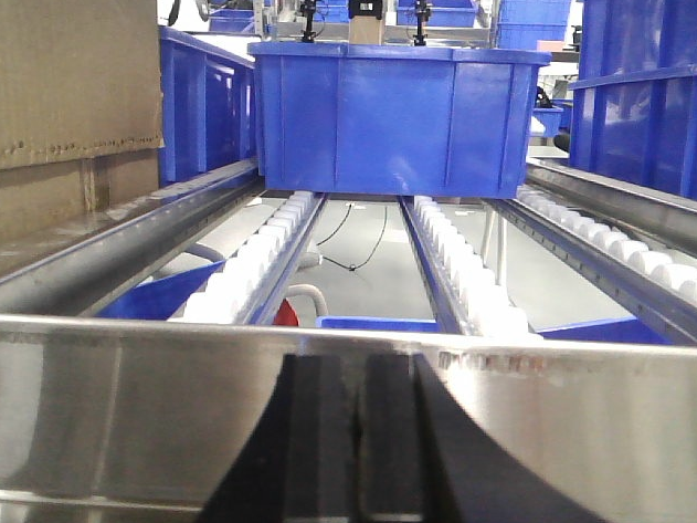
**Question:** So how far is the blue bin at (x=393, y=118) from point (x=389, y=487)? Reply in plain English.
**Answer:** Roughly 61.4 cm in a straight line.

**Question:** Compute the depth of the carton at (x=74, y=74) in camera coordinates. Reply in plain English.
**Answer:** The carton at (x=74, y=74) sits about 38.6 cm away.

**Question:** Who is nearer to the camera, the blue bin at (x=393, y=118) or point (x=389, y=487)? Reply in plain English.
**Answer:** Looks like point (x=389, y=487).

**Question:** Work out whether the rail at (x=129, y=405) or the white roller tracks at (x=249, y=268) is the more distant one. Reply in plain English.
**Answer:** The white roller tracks.

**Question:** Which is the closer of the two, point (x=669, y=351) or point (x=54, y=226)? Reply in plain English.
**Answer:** Point (x=669, y=351).

